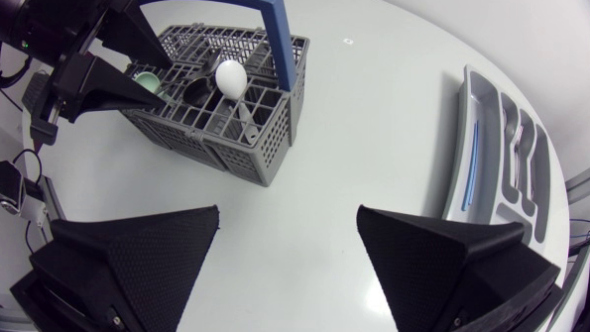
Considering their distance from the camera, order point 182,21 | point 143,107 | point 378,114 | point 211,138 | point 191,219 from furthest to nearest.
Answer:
point 182,21
point 378,114
point 211,138
point 143,107
point 191,219

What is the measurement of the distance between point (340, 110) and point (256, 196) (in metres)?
0.175

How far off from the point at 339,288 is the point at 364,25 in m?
0.498

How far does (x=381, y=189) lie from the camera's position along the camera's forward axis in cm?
28.2

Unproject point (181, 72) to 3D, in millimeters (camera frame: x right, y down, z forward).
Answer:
(-124, -101, 209)

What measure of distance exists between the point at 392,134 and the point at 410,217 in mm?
270

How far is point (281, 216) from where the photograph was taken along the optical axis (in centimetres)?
27.2

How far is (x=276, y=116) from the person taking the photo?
0.191 meters

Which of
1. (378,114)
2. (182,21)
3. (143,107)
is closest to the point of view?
(143,107)

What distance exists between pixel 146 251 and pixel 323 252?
233mm

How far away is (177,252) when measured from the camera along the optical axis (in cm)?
6.6

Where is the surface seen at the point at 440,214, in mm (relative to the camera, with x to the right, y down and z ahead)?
(206, 71, 266)

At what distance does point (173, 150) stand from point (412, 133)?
14.24 inches

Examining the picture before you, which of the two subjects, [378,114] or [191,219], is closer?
[191,219]

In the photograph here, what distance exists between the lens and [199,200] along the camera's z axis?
10.96 inches

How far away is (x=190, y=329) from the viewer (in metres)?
0.214

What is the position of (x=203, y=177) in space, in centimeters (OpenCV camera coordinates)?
(-12.4, 1.7, 29.0)

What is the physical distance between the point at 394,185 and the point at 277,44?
232 mm

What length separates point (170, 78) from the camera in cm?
21.3

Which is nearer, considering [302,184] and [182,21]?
[302,184]

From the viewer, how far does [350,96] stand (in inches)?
13.21

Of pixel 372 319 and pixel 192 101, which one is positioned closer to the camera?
pixel 192 101

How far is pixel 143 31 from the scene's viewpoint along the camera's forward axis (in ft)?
0.436
